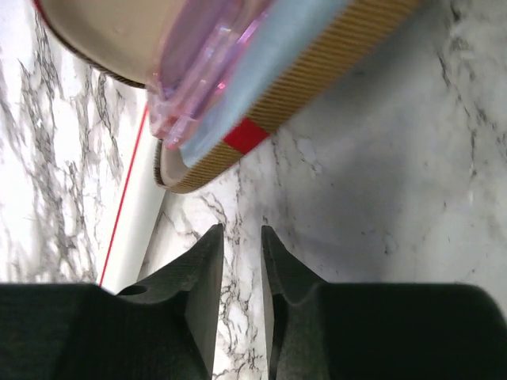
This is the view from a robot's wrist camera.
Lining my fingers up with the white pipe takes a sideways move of 5.7 cm left.
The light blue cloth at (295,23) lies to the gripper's right.
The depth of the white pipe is 17.0 cm.
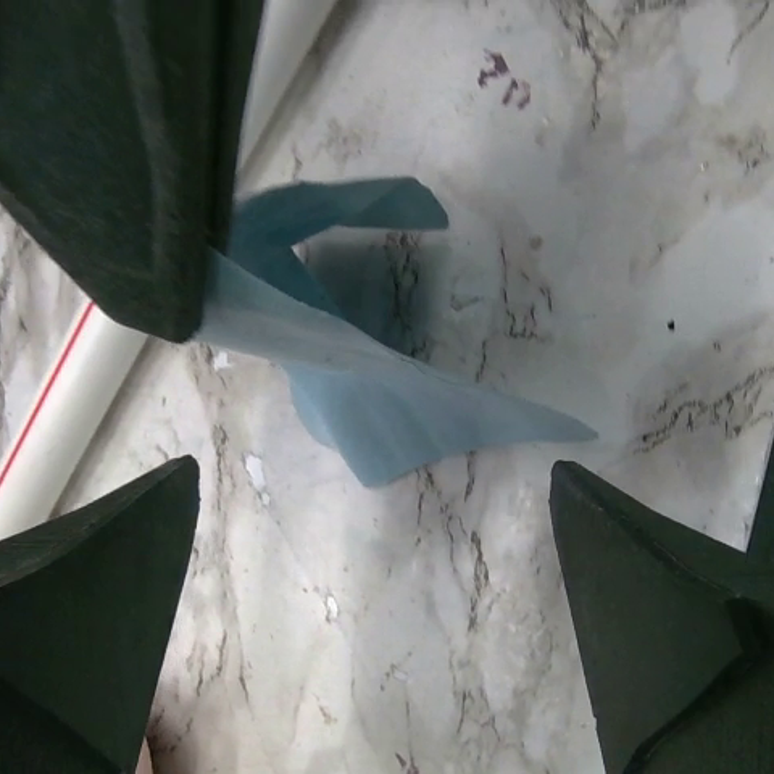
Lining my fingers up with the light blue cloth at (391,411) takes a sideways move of 0.3 cm right.
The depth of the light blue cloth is 19.8 cm.
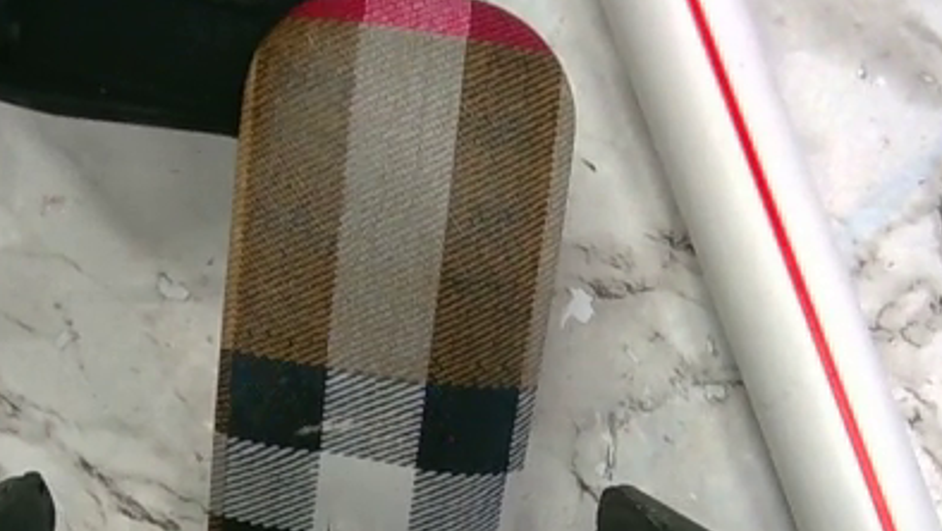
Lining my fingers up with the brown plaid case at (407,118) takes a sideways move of 1.5 cm right.
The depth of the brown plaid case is 15.9 cm.
